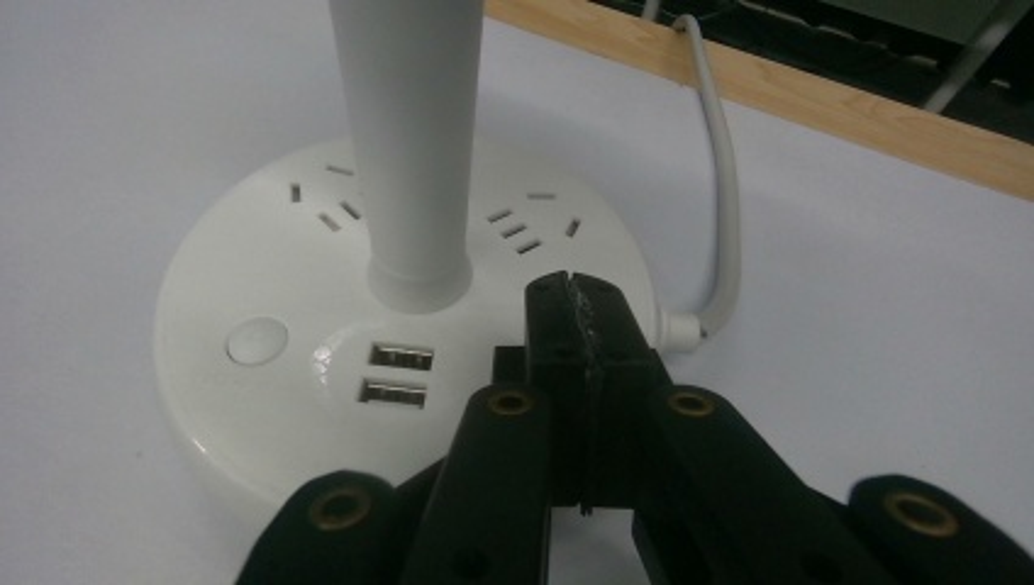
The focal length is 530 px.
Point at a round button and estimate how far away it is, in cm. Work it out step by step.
Location: (257, 340)
Opposite edges: (225, 341), (286, 341)
Apparent size = 286 − 225 = 61 px
Actual size ≈ 1.3 cm
Depth = focal length × actual size / apparent size = 530 × 1.3 / 61 = 11.3 cm
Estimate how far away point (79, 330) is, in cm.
14.1
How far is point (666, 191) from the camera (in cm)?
20.5
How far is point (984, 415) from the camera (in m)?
0.160
